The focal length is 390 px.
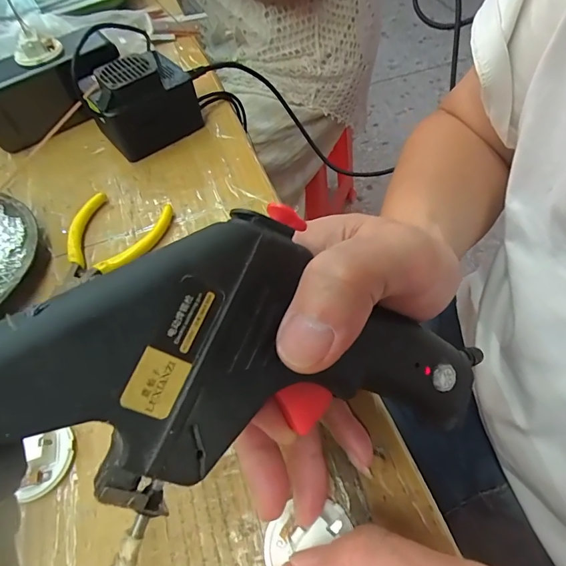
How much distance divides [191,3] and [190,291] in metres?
0.79

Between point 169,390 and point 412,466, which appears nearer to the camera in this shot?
point 169,390

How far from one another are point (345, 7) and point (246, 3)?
0.568 feet

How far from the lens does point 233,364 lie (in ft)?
0.40

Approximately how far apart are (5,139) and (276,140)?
0.48 meters

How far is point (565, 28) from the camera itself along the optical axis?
0.20 meters

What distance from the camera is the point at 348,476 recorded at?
0.605 ft

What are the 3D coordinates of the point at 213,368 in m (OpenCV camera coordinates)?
(-0.021, 0.026, 0.117)

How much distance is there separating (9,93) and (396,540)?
398 mm

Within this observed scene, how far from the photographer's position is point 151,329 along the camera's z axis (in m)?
0.11

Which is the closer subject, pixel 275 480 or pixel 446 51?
pixel 275 480

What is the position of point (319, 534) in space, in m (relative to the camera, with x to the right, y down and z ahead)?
(0.015, 0.102, 0.158)

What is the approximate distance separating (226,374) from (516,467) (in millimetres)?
260

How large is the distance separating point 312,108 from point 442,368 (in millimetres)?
675

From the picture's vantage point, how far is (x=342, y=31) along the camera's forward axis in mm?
713

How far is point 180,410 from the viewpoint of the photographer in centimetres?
11.2

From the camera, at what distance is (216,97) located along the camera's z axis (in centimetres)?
35.9

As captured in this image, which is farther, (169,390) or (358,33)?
(358,33)

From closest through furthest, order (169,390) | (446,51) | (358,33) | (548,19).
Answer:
(169,390) → (548,19) → (358,33) → (446,51)

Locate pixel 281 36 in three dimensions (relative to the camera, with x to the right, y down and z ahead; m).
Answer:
(-0.003, -0.429, 0.678)

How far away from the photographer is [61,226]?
0.29 meters

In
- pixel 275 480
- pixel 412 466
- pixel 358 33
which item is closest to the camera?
pixel 275 480

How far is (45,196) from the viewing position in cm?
30.8
